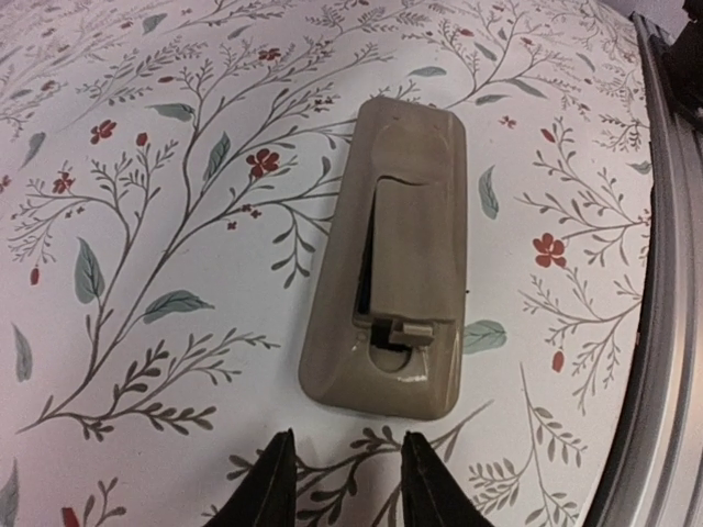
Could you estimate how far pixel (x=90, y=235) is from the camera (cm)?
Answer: The depth is 13.4cm.
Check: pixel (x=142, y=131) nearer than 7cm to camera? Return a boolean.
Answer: False
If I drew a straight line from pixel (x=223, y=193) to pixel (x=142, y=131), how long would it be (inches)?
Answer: About 2.6in.
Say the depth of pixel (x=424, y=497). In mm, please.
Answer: Around 65mm.
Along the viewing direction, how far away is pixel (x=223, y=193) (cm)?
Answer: It's 14.8cm away.
